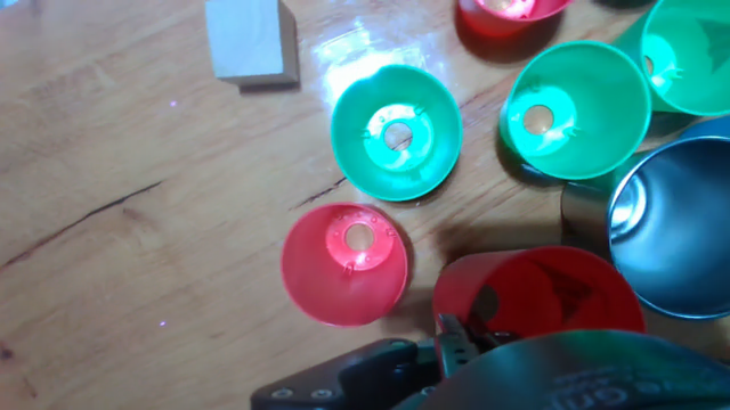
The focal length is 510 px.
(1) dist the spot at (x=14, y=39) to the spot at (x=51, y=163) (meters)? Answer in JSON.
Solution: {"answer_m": 0.099}
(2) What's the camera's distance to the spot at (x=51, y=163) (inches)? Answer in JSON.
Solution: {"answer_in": 15.9}
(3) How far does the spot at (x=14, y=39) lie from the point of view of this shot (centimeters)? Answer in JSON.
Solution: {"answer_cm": 39.6}
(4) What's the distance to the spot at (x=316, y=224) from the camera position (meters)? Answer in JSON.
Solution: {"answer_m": 0.355}
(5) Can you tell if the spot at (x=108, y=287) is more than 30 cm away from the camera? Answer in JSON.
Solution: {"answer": true}
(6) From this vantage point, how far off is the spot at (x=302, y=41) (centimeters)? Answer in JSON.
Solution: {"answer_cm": 38.2}
